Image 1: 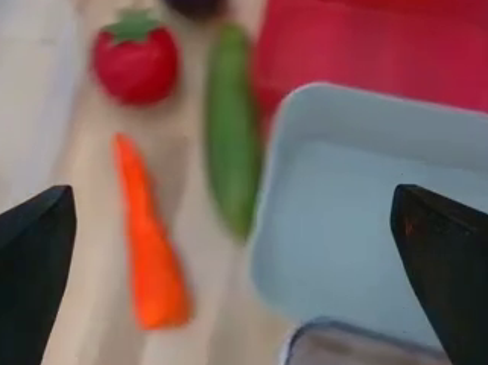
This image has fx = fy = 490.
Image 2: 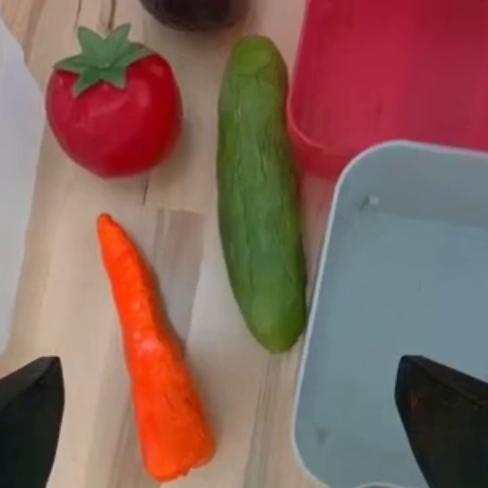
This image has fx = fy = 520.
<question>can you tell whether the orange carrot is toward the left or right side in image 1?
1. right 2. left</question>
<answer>2.</answer>
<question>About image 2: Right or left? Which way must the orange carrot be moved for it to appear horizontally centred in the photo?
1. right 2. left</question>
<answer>1.</answer>
